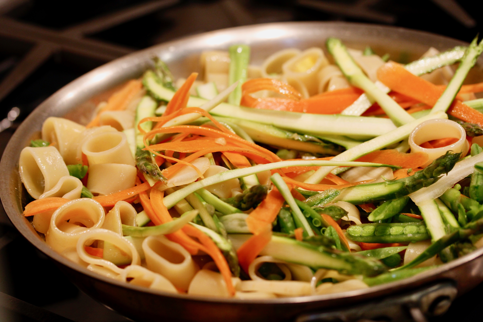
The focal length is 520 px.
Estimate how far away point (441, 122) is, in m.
0.30
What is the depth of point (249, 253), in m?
0.25
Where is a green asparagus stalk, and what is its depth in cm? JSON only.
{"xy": [366, 82], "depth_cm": 34.6}
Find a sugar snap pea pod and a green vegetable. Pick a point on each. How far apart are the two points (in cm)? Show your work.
Sugar snap pea pod: at (388, 232), depth: about 26.5 cm
Green vegetable: at (399, 184), depth: about 27.0 cm
Difference across the image: about 2.6 cm
Depth difference = 27.0 - 26.5 = 0.5 cm
Distance = sqrt(difference across the image^2 + depth difference^2) = sqrt(2.6^2 + 0.5^2) = 2.6 cm
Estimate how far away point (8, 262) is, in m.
0.33
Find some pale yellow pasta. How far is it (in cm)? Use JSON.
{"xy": [277, 287], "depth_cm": 24.5}
